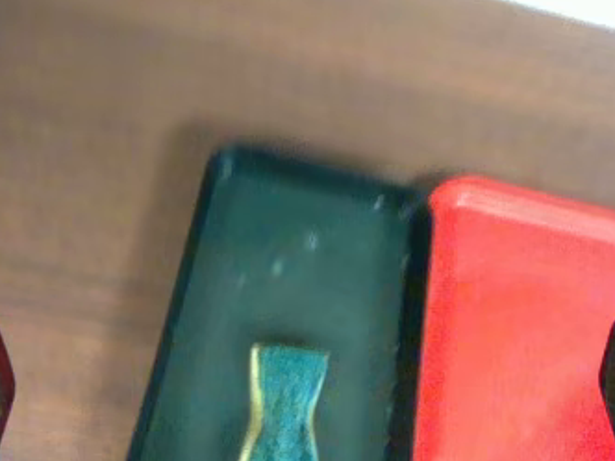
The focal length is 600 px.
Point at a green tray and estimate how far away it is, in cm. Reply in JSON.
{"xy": [306, 245], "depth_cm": 49.4}
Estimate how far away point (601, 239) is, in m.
0.557
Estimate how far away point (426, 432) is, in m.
0.453
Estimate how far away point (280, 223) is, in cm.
49.8
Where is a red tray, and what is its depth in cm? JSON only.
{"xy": [551, 265], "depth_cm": 53.5}
